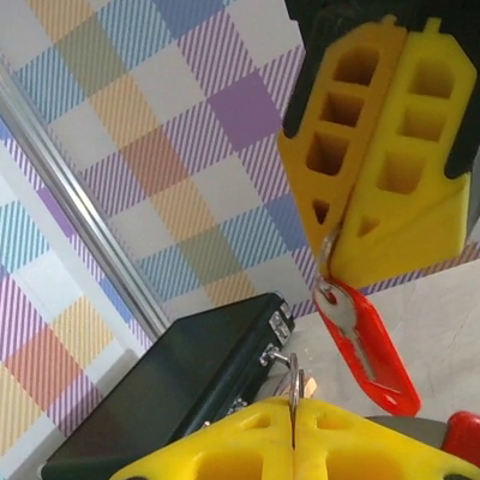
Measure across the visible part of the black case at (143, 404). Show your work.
Actual span ≈ 34.0 cm
Opposite edges: (40, 470), (289, 312)
Span in the image = √((289 − 40)² + (470 − 312)²) = 295 px
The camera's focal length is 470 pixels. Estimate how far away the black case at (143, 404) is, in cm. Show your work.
Distance = focal length × actual span ÷ span in the image = 470 × 34.0 ÷ 295 = 54.2 cm
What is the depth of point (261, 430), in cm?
7.8
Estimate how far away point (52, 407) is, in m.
0.64
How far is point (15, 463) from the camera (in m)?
0.57
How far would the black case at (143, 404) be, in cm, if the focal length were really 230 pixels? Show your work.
Distance = focal length × actual span ÷ span in the image = 230 × 34.0 ÷ 295 = 26.5 cm
